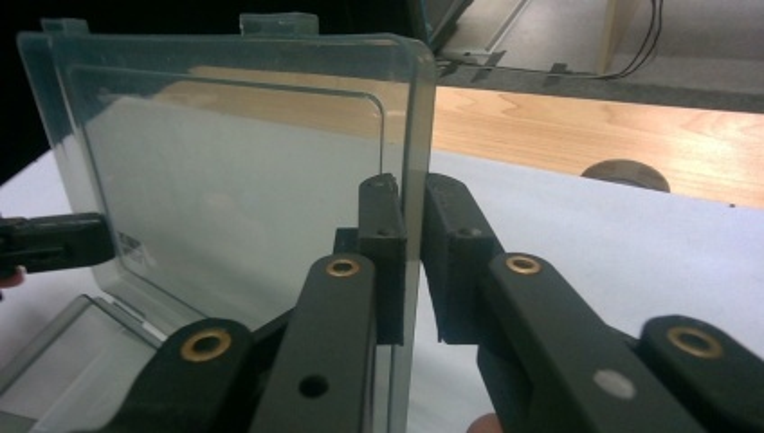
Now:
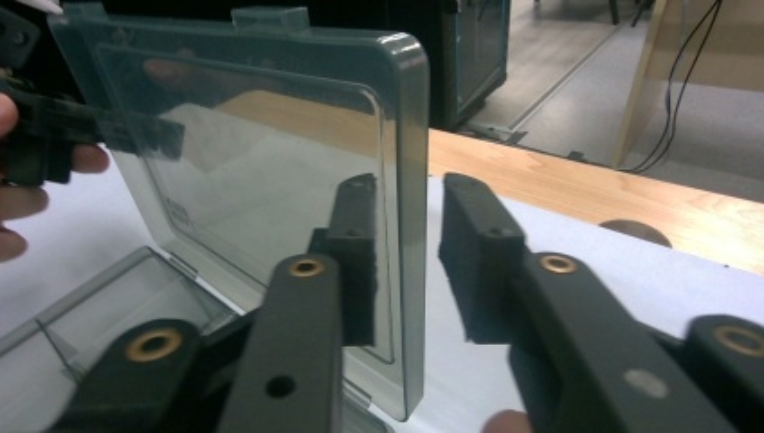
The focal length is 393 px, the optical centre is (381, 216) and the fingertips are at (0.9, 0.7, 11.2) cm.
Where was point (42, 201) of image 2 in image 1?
out of view
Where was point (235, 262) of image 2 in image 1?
[190, 301]
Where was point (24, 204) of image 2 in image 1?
out of view
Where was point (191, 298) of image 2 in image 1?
[144, 346]
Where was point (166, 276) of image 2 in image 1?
[108, 329]
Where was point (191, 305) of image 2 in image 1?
[143, 355]
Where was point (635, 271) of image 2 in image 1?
[628, 227]
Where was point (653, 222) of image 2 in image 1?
[645, 158]
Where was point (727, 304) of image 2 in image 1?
[734, 253]
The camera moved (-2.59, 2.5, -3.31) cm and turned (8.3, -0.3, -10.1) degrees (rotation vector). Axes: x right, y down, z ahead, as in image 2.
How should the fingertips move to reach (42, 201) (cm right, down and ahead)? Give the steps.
Match in image 1: out of view, so can't triangulate
Estimated depth: about 23.1 cm
Right of the camera: about -20.2 cm
Down from the camera: about -0.9 cm
Offset = (right, down, depth) - fingertips = (-20.2, -0.9, 23.1) - (0.9, 0.7, 11.2) = (-21.1, -1.6, 11.9) cm
If I closed now, would that point be between the fingertips? no
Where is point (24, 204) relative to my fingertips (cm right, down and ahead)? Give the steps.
Match in image 1: out of view, so can't triangulate
Estimated depth: about 22.0 cm
Right of the camera: about -20.2 cm
Down from the camera: about -0.6 cm
Offset = (right, down, depth) - fingertips = (-20.2, -0.6, 22.0) - (0.9, 0.7, 11.2) = (-21.1, -1.3, 10.8) cm
If I closed now, would that point be between the fingertips? no
